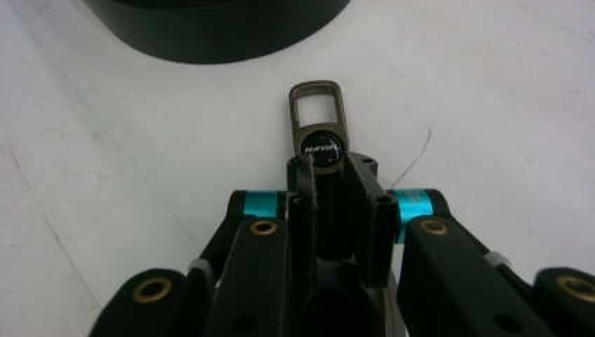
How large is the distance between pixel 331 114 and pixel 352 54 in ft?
0.111

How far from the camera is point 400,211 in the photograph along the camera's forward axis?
77 mm

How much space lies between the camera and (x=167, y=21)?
120 mm

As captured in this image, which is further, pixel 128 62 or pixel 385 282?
pixel 128 62

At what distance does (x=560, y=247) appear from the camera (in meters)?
0.101

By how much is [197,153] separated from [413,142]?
0.085 metres

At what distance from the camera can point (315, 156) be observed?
96 millimetres

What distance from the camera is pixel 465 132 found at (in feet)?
0.393

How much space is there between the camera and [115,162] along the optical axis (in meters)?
0.121

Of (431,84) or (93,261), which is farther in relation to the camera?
(431,84)

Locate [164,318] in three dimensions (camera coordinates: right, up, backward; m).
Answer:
(-0.021, -0.024, -0.049)

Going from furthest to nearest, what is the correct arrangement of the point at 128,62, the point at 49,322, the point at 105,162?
the point at 128,62
the point at 105,162
the point at 49,322

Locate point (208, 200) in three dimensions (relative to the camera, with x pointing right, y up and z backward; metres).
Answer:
(-0.033, -0.012, -0.113)

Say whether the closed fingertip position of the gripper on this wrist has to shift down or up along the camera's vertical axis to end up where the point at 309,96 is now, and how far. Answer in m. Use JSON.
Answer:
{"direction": "up", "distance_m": 0.037}

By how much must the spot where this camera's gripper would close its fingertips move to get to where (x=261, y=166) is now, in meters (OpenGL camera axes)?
(-0.022, 0.007, -0.005)

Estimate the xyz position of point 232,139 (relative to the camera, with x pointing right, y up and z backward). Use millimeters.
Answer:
(-26, 11, -123)

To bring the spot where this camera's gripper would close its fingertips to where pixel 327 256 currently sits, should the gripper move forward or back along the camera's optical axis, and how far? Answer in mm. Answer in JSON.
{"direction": "back", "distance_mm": 26}

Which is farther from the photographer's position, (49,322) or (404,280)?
(49,322)

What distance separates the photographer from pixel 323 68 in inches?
5.33

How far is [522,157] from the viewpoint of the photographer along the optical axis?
11.5 cm

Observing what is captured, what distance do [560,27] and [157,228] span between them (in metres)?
0.193

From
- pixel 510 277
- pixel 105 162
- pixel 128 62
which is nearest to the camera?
pixel 510 277

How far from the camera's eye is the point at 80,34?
0.493 feet

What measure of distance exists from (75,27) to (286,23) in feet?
0.363

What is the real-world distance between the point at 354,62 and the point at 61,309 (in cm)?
14.5

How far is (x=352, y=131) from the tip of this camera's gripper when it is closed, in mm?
27
